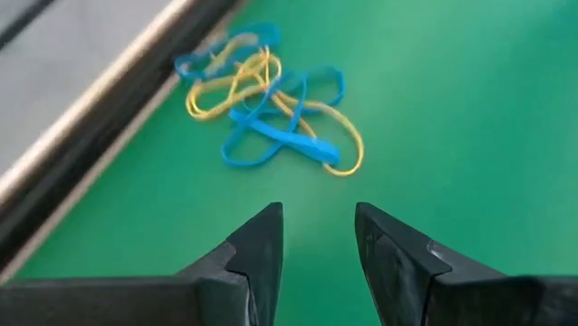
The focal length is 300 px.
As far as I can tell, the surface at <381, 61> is 23.4 cm from the camera.
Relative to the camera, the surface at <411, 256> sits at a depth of 6.6 cm.
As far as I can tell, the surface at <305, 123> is 21.3 cm from the camera.
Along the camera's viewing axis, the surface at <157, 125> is 20.9 cm out.
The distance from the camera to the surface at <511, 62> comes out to 23.6 cm.
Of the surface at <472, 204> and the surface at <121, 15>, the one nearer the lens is the surface at <472, 204>.
